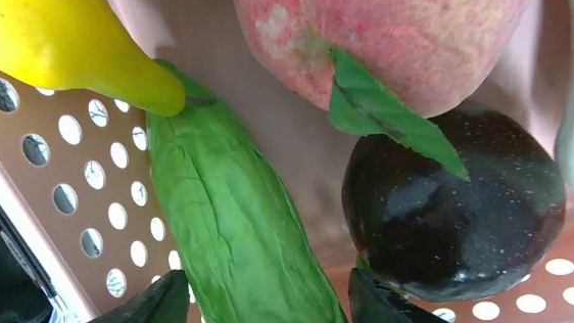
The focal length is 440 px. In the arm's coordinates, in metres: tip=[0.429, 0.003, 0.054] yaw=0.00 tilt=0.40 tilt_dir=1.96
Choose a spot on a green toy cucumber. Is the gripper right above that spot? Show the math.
Green toy cucumber: at (242, 227)
Spot straight below the gripper: (268, 275)
Gap right in the image ~ -0.006 m
Gap up in the image ~ 0.025 m
Image right, in the arm's axes = (cos(yaw), sin(yaw)) = (cos(0.00), sin(0.00)) = (1.000, 0.000)
Image up, in the arm's axes = (-sin(yaw), cos(yaw)) = (0.000, 1.000)
Move = gap right * image right + gap up * image up = -0.006 * (1.000, 0.000) + 0.025 * (0.000, 1.000) = (-0.006, 0.025) m
Target = tip + move = (0.429, 0.003) + (-0.006, 0.025) = (0.423, 0.028) m
Length of the move = sqrt((-0.006)**2 + 0.025**2) = 0.026 m
Lined up (within 0.02 m)? 0.026 >= 0.02, so no
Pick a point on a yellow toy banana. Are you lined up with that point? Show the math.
Yellow toy banana: at (38, 22)
Spot straight below the gripper: (268, 275)
Gap right in the image ~ -0.042 m
Gap up in the image ~ 0.081 m
Image right, in the arm's axes = (cos(yaw), sin(yaw)) = (cos(0.00), sin(0.00)) = (1.000, 0.000)
Image up, in the arm's axes = (-sin(yaw), cos(yaw)) = (0.000, 1.000)
Move = gap right * image right + gap up * image up = -0.042 * (1.000, 0.000) + 0.081 * (0.000, 1.000) = (-0.042, 0.081) m
Target = tip + move = (0.429, 0.003) + (-0.042, 0.081) = (0.387, 0.084) m
Length of the move = sqrt((-0.042)**2 + 0.081**2) = 0.091 m
Lined up (within 0.02 m)? 0.091 >= 0.02, so no
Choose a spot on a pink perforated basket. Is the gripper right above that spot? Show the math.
Pink perforated basket: at (68, 186)
Spot straight below the gripper: (268, 275)
Gap right in the image ~ -0.054 m
Gap up in the image ~ 0.037 m
Image right, in the arm's axes = (cos(yaw), sin(yaw)) = (cos(0.00), sin(0.00)) = (1.000, 0.000)
Image up, in the arm's axes = (-sin(yaw), cos(yaw)) = (0.000, 1.000)
Move = gap right * image right + gap up * image up = -0.054 * (1.000, 0.000) + 0.037 * (0.000, 1.000) = (-0.054, 0.037) m
Target = tip + move = (0.429, 0.003) + (-0.054, 0.037) = (0.375, 0.040) m
Length of the move = sqrt((-0.054)**2 + 0.037**2) = 0.065 m
Lined up (within 0.02 m)? 0.065 >= 0.02, so no
